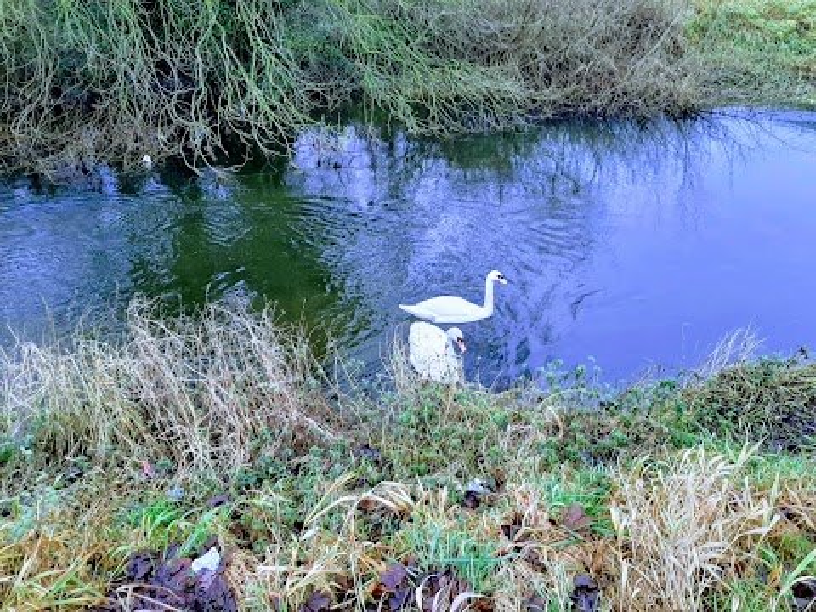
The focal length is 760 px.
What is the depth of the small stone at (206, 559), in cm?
333.3
